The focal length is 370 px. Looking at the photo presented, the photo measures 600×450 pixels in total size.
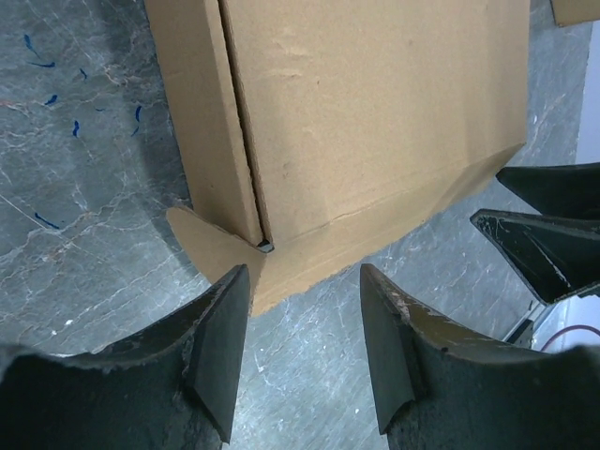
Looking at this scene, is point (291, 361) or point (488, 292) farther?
point (488, 292)

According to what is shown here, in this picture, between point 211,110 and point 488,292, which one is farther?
point 488,292

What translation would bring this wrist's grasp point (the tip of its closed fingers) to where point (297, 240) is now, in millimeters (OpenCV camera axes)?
(-1, -12, 14)

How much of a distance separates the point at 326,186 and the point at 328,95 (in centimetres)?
4.0

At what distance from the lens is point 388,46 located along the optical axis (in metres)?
0.178

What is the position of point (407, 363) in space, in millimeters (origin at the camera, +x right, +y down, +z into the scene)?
(21, 29, 77)

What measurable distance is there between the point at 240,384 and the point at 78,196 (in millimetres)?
158

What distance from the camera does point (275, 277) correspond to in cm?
17.6

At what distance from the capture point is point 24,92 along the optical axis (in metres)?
0.146

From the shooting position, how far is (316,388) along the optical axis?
299 millimetres

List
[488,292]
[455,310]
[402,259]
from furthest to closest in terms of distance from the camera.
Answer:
[488,292]
[455,310]
[402,259]

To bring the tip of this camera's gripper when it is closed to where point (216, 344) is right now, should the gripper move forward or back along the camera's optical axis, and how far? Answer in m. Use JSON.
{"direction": "back", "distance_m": 0.055}

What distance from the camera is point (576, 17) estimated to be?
0.434 meters

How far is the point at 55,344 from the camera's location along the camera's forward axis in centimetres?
17.1

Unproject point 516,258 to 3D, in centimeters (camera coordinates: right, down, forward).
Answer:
(15.4, 2.5, 26.6)

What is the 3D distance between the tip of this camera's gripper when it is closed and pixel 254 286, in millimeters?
33

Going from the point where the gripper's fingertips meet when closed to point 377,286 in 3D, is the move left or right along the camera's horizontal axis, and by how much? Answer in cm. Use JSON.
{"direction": "right", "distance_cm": 2.5}

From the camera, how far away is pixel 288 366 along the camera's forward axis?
0.895 ft

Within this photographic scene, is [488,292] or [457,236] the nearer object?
[457,236]

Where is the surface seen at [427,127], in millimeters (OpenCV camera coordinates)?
(70, -56, 210)

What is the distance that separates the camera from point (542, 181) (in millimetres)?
307

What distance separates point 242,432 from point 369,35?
0.861 feet

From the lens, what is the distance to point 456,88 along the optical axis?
0.222 metres

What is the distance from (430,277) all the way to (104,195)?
315 mm

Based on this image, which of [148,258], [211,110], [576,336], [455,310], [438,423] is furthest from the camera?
[576,336]

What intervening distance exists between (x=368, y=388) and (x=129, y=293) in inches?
9.91

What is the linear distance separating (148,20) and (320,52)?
0.272ft
